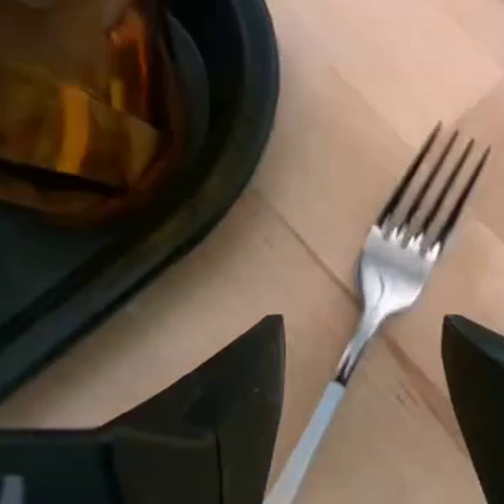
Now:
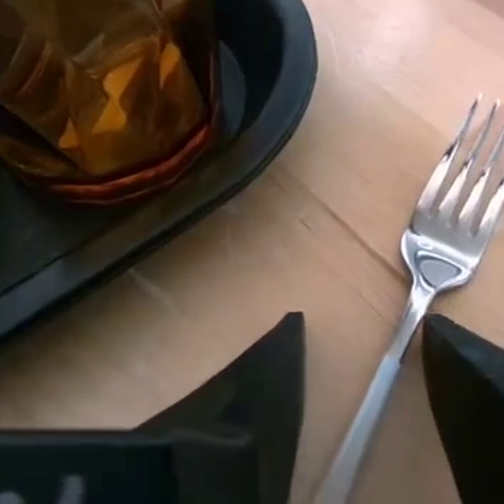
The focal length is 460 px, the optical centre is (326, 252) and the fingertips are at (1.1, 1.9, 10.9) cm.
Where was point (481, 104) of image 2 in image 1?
[444, 130]
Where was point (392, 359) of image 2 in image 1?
[337, 382]
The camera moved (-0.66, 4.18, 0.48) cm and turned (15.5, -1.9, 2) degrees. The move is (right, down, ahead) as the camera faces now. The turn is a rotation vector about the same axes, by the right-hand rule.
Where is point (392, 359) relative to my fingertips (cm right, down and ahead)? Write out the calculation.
In image 1: (337, 382)
Lens distortion: small
Corrected for the turn = (337, 382) rotated by (-15.5, 1.9, -2) degrees = (362, 531)
Parallax in y = 531 − 359 = 172 px
Pixels from centre = 531 − 252 = 279 px
Depth = (focal length × move down − pixels from centre × move ahead) ÷ parallax = (460 × 4.18 − 279 × 0.48) ÷ 172 = (1922.8 − 133.92) ÷ 172 = 1788.88 ÷ 172 = 10.4 cm
Right of the camera = (x − centre x) × depth ÷ focal length = (392 − 326) × 10.4 ÷ 460 = 1.5 cm
Down from the camera = (y − centre y) × depth ÷ focal length = (359 − 252) × 10.4 ÷ 460 = 2.4 cm
From the fingertips = (right, down, depth) − fingertips = (1.5, 2.4, 10.4) − (1.1, 1.9, 10.9) = (0.4, 0.5, -0.5) cm
Between the fingers? yes
